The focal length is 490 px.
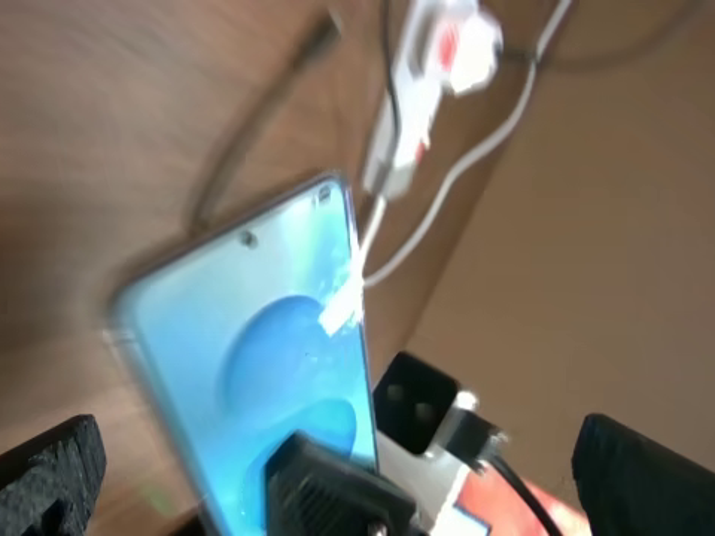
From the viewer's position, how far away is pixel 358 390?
0.176 meters

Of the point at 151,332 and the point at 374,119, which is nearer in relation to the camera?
the point at 151,332

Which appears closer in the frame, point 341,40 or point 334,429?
point 334,429

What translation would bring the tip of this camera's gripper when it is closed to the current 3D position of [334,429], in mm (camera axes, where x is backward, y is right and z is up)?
(-76, -4, -24)

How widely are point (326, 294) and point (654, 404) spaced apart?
765 millimetres

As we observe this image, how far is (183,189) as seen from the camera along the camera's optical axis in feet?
0.783

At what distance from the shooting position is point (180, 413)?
0.119 metres

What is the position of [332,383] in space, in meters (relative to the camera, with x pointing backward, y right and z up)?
(-0.163, -0.008, -0.039)

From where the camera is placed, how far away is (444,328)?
2.802 ft

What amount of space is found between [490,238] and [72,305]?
687 millimetres

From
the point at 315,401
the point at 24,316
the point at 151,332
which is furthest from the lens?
the point at 24,316

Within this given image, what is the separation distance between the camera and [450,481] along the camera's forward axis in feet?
0.736

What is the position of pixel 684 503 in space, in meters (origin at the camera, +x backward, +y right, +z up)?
(-0.068, 0.045, -0.033)

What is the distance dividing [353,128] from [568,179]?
0.512 metres

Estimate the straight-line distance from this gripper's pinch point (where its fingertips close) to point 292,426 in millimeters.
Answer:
64

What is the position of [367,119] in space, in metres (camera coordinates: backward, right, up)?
(-0.363, 0.007, 0.111)

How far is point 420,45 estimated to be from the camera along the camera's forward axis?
334 mm

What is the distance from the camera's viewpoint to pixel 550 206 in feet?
2.495

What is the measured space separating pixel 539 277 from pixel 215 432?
28.66 inches

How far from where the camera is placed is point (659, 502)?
7.3cm

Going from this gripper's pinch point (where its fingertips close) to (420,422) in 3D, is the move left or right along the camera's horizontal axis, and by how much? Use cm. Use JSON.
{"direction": "right", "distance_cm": 3.4}

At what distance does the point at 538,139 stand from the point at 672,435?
1.602 ft

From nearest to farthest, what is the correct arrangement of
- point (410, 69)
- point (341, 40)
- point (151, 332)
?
point (151, 332)
point (341, 40)
point (410, 69)

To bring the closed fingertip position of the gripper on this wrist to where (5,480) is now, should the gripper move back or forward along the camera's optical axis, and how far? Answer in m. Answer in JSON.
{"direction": "back", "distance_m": 0.029}

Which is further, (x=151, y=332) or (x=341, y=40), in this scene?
(x=341, y=40)

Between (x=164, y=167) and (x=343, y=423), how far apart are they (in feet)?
0.465

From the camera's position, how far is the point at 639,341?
729 millimetres
